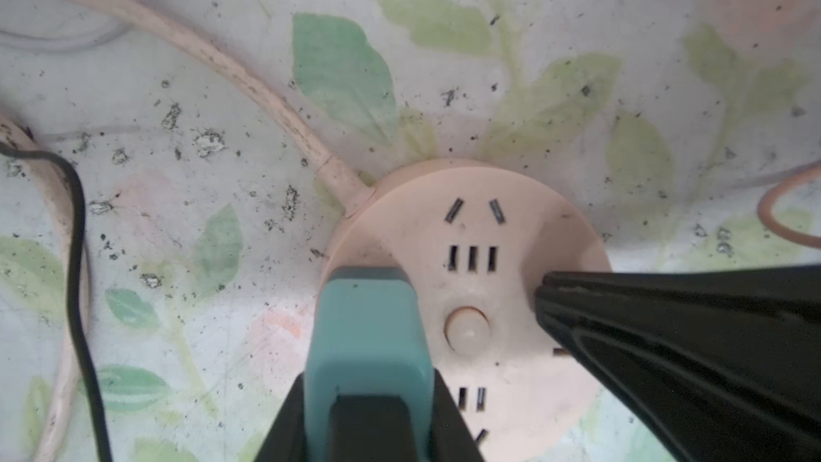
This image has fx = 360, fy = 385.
### Moving the black lead at (74, 249) and the teal plug at (368, 319) only sideways so that one eclipses the other as seen from the camera, which does the eclipsing, the teal plug at (368, 319) or the black lead at (74, 249)?
the teal plug

### Using column numbers that increase to the right, is the column of the black lead at (74, 249) the smaller number compared with the round pink socket at (478, 223)?
yes

### If the camera moved only as far as the teal plug at (368, 319) is away, would it still fall short of the black lead at (74, 249)?
yes

### If someone accidentally deleted half the image and the black lead at (74, 249) survived, which half went, left or right?
right

